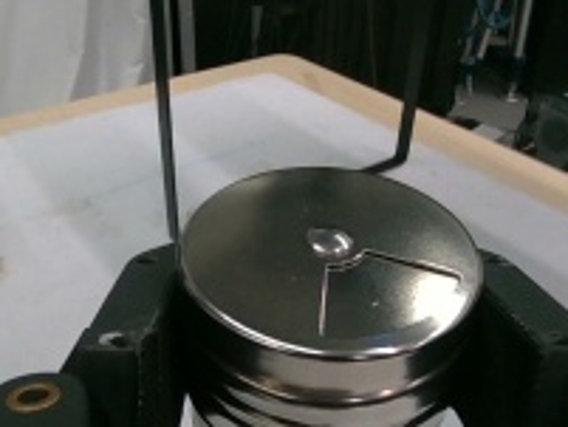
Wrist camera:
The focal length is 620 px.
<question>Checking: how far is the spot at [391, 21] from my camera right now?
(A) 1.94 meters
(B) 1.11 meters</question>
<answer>(A) 1.94 meters</answer>
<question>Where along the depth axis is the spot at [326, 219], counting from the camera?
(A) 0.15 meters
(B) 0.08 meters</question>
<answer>(B) 0.08 meters</answer>
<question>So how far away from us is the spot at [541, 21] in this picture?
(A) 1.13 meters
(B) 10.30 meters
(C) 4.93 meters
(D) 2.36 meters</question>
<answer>(D) 2.36 meters</answer>
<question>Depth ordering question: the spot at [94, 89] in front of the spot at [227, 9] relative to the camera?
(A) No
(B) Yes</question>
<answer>(B) Yes</answer>
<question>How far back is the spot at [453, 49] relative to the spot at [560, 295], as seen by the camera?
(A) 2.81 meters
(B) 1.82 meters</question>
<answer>(B) 1.82 meters</answer>
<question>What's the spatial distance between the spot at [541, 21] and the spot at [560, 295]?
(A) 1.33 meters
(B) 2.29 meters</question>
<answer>(B) 2.29 meters</answer>
